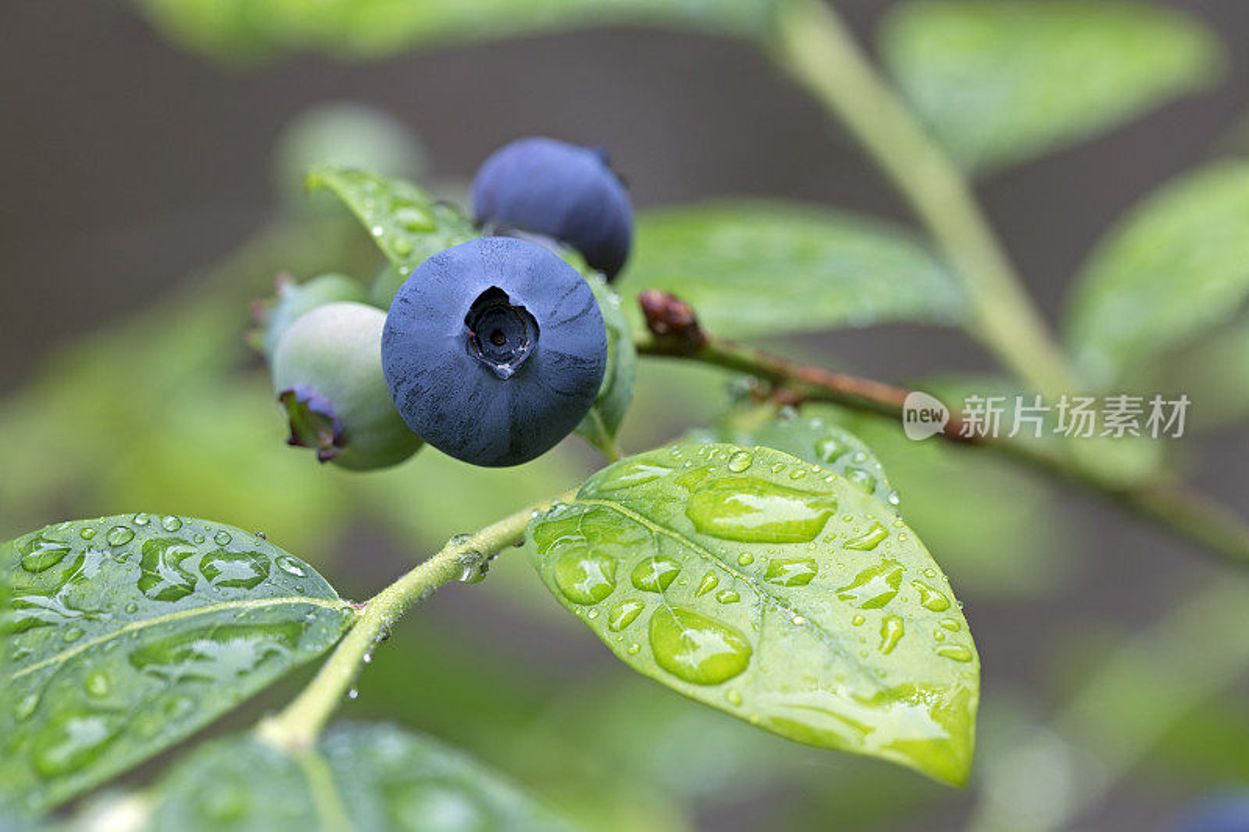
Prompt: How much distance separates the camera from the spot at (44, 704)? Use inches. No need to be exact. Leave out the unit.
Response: 4

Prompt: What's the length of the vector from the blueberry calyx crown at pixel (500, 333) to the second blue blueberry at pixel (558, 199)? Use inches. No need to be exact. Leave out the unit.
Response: 1

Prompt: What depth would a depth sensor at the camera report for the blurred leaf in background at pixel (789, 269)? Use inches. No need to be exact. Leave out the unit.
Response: 7

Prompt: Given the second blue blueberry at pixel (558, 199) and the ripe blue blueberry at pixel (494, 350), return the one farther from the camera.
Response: second blue blueberry

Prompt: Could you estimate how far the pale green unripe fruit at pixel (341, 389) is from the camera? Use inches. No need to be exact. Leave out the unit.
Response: 5

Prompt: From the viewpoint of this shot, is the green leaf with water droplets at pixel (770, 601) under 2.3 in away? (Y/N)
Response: N

